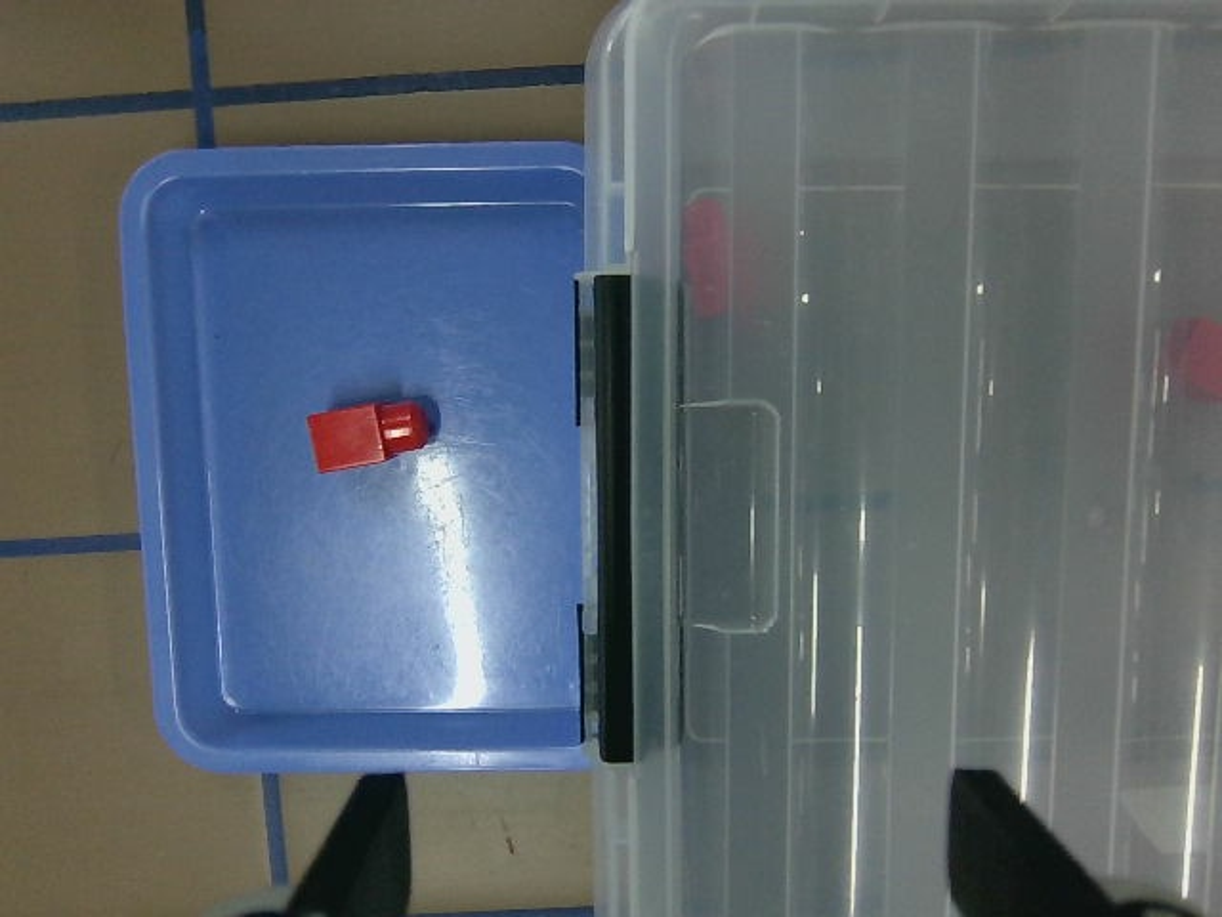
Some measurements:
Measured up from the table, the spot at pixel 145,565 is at 2.6 centimetres.
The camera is 49.0 centimetres above the table.
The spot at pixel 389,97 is 0.0 centimetres above the table.
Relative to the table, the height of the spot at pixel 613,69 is 17.1 centimetres.
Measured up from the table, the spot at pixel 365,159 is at 2.7 centimetres.
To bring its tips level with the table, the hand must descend 33.6 centimetres.
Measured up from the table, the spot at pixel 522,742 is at 2.0 centimetres.
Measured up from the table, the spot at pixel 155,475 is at 2.5 centimetres.
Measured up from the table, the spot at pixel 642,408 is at 17.2 centimetres.
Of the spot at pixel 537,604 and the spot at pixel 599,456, the spot at pixel 599,456 is higher.
